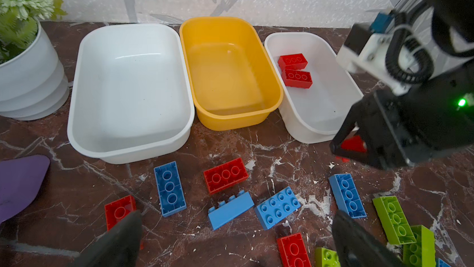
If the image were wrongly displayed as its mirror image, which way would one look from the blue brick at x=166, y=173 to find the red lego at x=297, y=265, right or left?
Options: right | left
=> left
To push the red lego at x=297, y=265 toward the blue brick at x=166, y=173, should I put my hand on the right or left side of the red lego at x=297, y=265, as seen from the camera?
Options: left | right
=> right
